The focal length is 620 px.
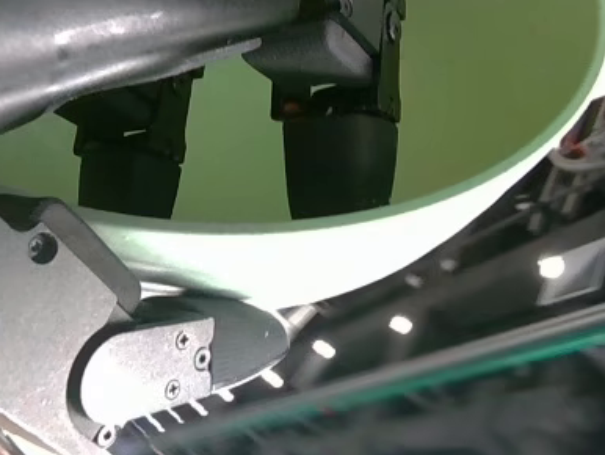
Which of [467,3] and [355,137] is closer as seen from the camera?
[355,137]

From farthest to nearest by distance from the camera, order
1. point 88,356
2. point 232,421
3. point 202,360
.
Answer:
point 232,421, point 202,360, point 88,356

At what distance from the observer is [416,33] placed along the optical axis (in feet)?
0.720

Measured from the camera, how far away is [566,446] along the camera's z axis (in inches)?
133.08

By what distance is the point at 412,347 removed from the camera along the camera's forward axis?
4.886m

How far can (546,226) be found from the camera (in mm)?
4402

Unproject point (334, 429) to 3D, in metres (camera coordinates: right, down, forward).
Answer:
(0.274, 1.703, 5.313)

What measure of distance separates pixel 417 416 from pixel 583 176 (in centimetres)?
210.9

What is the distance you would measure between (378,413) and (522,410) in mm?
1401

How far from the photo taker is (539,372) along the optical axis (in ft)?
12.501

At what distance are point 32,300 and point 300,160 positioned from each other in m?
0.067

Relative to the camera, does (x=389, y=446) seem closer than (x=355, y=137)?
No

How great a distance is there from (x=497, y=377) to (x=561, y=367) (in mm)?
485

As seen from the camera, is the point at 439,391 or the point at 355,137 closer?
the point at 355,137

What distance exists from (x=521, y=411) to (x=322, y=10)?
405.5 centimetres

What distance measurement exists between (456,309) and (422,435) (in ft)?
3.136

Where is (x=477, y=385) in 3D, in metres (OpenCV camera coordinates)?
(1.182, 1.060, 4.188)

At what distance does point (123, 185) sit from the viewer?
13.9 cm

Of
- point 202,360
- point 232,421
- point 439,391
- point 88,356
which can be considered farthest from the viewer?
point 232,421

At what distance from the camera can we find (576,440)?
3.360 metres

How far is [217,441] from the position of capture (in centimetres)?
625.4

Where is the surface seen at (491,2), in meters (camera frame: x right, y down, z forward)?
(0.063, -0.076, 0.199)

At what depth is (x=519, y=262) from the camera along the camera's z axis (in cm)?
440.6
